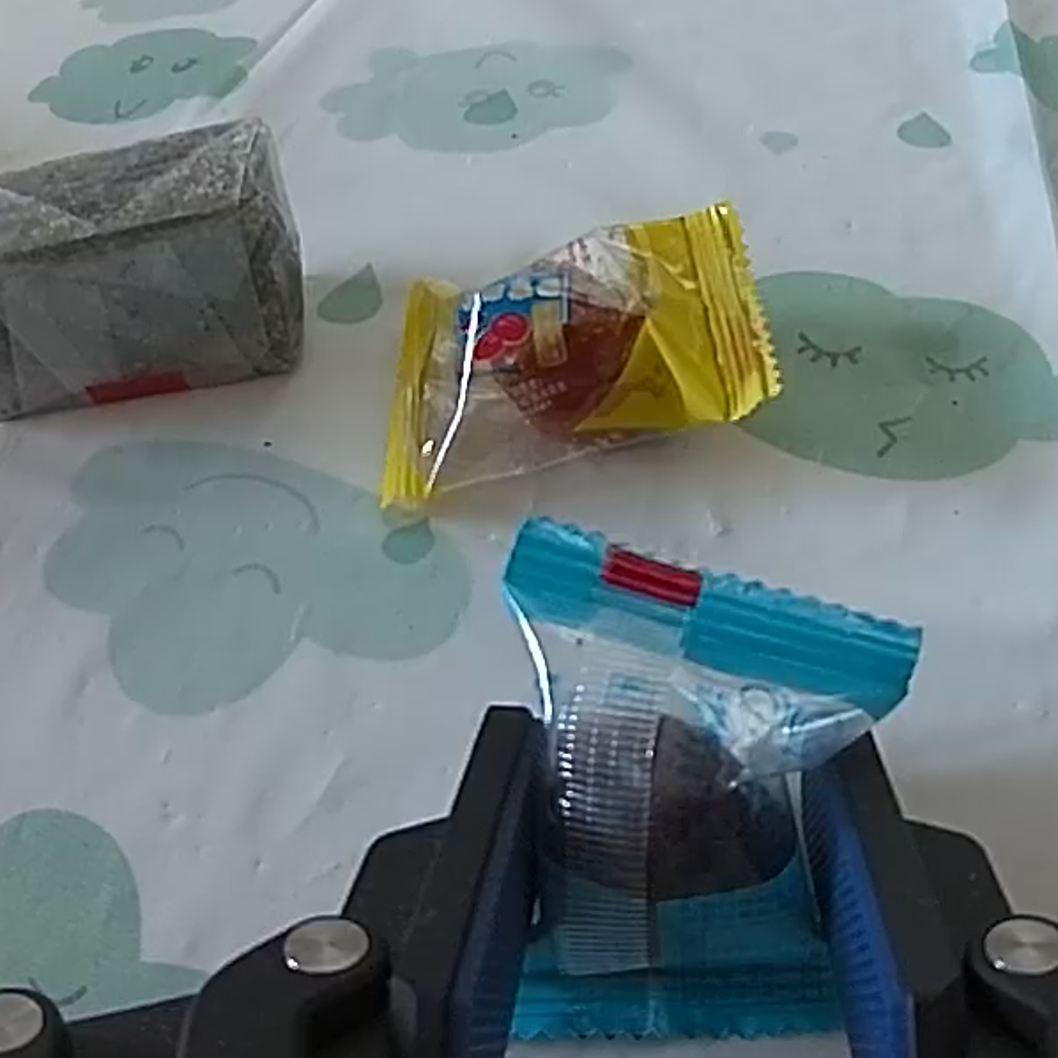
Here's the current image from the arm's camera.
Q: In a 1x2 grid whose cells are indexed by decreasing x, which cell contains the blue-wrapped snack, column 0 or column 1?
A: Column 0.
Q: Of left or right, which half of the picture lacks the blue-wrapped snack?
A: Left.
